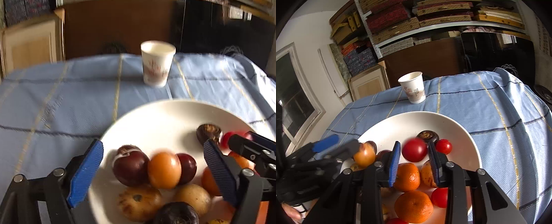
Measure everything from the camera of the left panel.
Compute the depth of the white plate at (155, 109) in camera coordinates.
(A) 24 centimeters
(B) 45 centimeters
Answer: A
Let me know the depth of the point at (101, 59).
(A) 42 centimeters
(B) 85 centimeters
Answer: A
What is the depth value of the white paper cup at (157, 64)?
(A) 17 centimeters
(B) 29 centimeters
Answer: B
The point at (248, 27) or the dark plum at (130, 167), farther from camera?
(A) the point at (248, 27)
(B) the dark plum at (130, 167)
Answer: A
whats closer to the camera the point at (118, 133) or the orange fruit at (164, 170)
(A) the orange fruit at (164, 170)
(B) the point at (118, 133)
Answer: A
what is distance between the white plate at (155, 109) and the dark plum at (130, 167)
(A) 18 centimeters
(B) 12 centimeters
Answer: B
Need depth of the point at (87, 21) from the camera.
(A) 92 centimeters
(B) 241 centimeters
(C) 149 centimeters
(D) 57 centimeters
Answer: A
